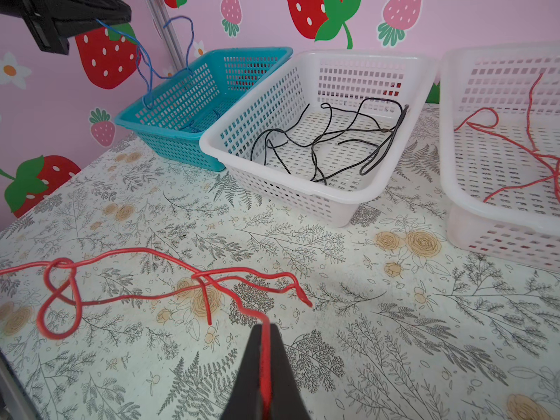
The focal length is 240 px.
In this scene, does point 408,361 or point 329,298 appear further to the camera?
point 329,298

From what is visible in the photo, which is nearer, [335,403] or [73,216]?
[335,403]

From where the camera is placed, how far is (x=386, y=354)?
0.246 meters

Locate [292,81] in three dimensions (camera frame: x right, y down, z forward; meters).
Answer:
(0.023, -0.250, 0.485)

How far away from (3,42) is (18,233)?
14.17 inches

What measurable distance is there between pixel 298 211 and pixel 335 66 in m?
0.310

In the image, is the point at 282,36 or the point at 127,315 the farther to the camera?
the point at 282,36

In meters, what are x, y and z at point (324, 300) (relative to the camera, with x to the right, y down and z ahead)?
(0.052, 0.100, 0.286)

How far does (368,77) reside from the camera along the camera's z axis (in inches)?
18.20

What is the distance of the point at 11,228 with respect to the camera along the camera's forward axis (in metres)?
0.451

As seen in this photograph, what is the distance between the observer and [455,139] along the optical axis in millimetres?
416

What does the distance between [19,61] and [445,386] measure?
2.809 ft

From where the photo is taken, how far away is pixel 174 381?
253 millimetres

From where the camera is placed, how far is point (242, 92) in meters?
0.652

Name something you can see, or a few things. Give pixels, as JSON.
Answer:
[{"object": "red cable", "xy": [151, 254]}]

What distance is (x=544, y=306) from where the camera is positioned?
0.256 m

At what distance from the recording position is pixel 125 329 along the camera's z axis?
0.968ft

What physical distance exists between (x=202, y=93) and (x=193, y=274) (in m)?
0.486
